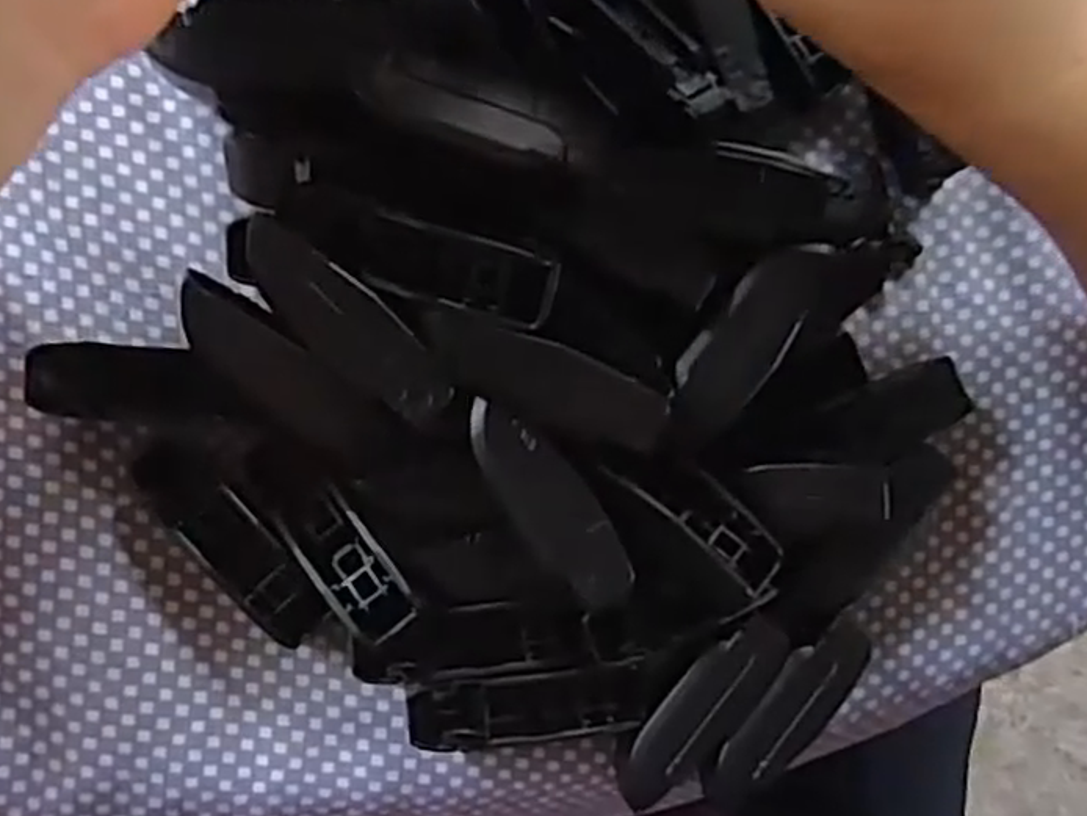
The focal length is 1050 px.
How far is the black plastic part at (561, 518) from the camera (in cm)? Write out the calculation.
Opposite edges: (477, 398), (620, 605)
True size ≈ 5.4 cm
Apparent size = √((620 − 477)² + (605 − 398)²) = 252 px
Distance from the camera = focal length × true size ÷ apparent size = 1050 × 5.4 ÷ 252 = 22.5 cm
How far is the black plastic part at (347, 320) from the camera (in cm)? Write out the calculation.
Opposite edges: (244, 241), (448, 403)
True size ≈ 5.5 cm
Apparent size = √((448 − 244)² + (403 − 241)²) = 260 px
Distance from the camera = focal length × true size ÷ apparent size = 1050 × 5.5 ÷ 260 = 22.2 cm
